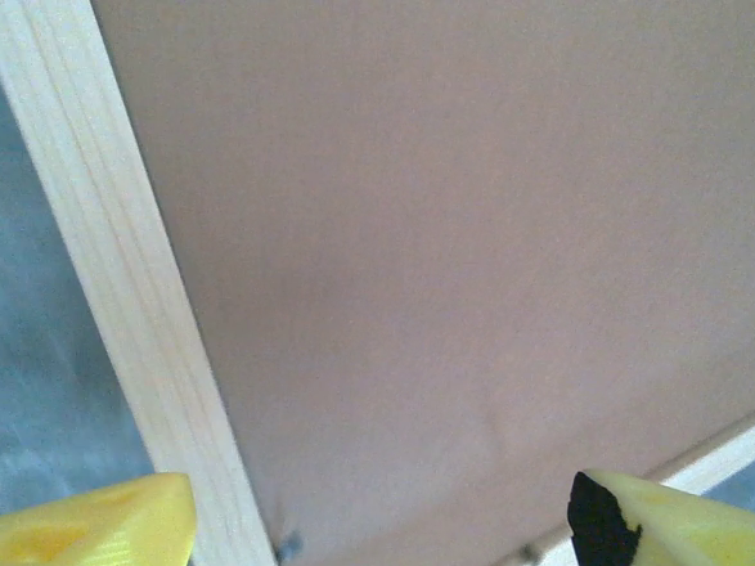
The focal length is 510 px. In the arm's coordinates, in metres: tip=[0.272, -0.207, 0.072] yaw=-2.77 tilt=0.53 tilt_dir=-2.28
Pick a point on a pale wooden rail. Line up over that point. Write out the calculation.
Pale wooden rail: at (124, 296)
Going straight down, the gripper lands at: (290, 395)
Offset right in the image ≈ -0.039 m
Offset up in the image ≈ 0.033 m
Image right, in the arm's axes = (cos(yaw), sin(yaw)) = (cos(-2.77), sin(-2.77)) = (-0.932, -0.363)
Image up, in the arm's axes = (-sin(yaw), cos(yaw)) = (0.363, -0.932)
Move = offset right × image right + offset up × image up = -0.039 × (-0.932, -0.363) + 0.033 × (0.363, -0.932) = (0.048, -0.017) m
New position = tip + move = (0.272, -0.207) + (0.048, -0.017) = (0.320, -0.224) m
Length of the move = √(0.048² + (-0.017)²) = 0.051 m
Lined up already (within 0.02 m)? 0.051 ≥ 0.02, so no
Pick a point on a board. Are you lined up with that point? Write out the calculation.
Board: at (458, 257)
Going straight down, the gripper lands at: (290, 395)
Offset right in the image ≈ 0.058 m
Offset up in the image ≈ 0.035 m
Image right, in the arm's axes = (cos(yaw), sin(yaw)) = (cos(-2.77), sin(-2.77)) = (-0.932, -0.363)
Image up, in the arm's axes = (-sin(yaw), cos(yaw)) = (0.363, -0.932)
Move = offset right × image right + offset up × image up = 0.058 × (-0.932, -0.363) + 0.035 × (0.363, -0.932) = (-0.041, -0.054) m
New position = tip + move = (0.272, -0.207) + (-0.041, -0.054) = (0.231, -0.261) m
Length of the move = √((-0.041)² + (-0.054)²) = 0.068 m
Lined up (within 0.02 m)? 0.068 ≥ 0.02, so no
